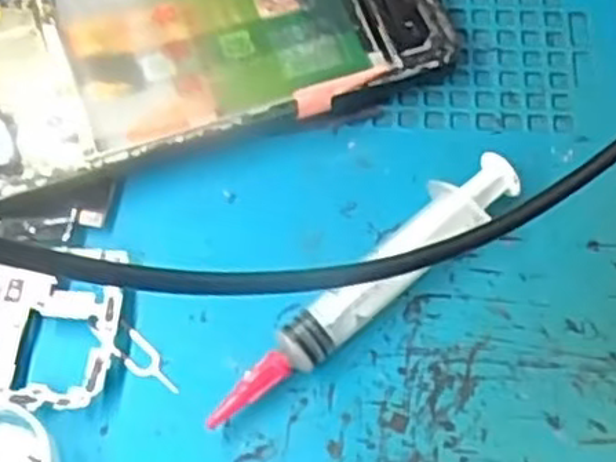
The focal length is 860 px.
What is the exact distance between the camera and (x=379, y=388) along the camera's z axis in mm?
228

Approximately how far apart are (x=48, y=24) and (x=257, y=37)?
63 millimetres

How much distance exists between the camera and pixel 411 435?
0.728 feet

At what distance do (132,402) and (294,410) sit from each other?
0.042m

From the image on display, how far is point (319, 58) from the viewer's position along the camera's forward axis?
10.33 inches

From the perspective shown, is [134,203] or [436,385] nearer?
[436,385]

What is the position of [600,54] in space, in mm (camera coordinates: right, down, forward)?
(94, -57, 271)

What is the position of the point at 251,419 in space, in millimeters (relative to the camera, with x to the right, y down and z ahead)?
(-15, 49, 225)

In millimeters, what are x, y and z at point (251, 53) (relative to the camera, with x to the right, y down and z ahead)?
(-17, -54, 264)

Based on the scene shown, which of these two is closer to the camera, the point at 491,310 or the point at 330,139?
the point at 491,310

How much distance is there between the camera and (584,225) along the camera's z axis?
0.245 meters

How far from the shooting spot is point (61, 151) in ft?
0.813

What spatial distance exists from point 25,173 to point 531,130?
0.148 m

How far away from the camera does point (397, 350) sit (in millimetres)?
232

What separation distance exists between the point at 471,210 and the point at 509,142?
3.6cm

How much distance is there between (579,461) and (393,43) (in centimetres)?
13.2

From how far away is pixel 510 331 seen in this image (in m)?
0.233

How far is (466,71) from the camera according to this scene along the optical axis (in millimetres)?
269

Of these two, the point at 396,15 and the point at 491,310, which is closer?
the point at 491,310

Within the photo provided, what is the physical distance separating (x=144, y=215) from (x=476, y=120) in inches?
4.07

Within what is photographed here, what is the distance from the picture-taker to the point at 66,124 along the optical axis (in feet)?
0.821
